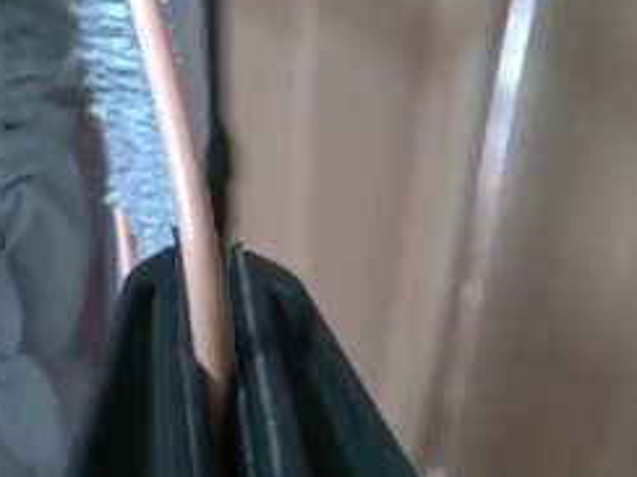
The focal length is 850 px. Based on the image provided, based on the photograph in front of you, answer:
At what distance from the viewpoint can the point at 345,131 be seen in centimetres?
84.3

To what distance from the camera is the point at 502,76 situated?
0.745 meters

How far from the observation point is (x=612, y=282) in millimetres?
801

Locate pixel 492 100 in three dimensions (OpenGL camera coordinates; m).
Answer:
(0.140, 0.113, -0.766)

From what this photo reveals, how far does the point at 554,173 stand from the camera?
75.9 cm

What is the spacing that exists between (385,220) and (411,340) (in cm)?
15.0

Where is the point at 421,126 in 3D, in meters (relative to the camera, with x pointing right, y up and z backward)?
(0.089, 0.100, -0.819)

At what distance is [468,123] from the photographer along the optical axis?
0.792m

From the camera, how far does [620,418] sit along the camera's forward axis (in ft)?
2.850

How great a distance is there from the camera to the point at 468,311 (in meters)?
0.889

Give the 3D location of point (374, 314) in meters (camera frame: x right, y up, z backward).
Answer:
(0.058, -0.084, -0.963)

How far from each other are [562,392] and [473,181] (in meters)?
0.237

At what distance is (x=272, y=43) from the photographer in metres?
0.854

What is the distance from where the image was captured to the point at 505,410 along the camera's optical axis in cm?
92.8
